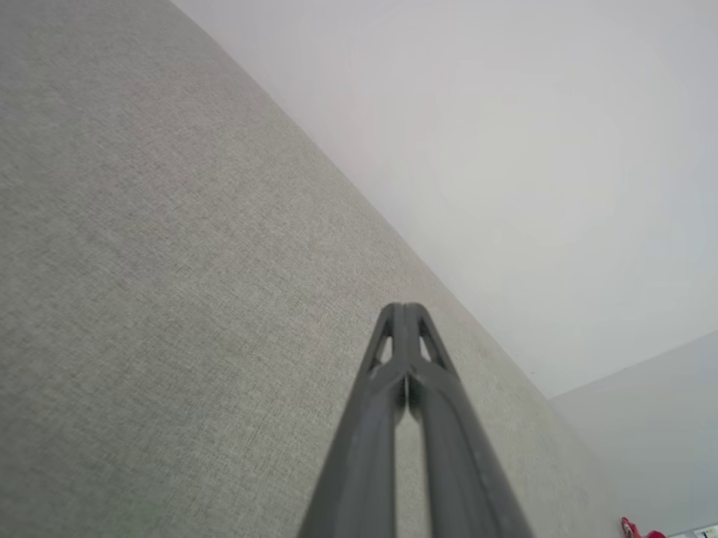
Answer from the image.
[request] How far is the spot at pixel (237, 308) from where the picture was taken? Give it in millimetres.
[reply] 221 millimetres
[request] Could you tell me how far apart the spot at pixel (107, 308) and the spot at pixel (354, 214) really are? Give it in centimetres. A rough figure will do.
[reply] 25 centimetres
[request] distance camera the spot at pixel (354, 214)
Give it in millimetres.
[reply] 392 millimetres
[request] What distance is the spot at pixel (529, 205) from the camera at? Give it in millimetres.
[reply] 576 millimetres
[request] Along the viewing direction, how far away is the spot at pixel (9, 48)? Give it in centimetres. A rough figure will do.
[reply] 22 centimetres
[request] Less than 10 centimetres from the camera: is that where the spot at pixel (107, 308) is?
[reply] no
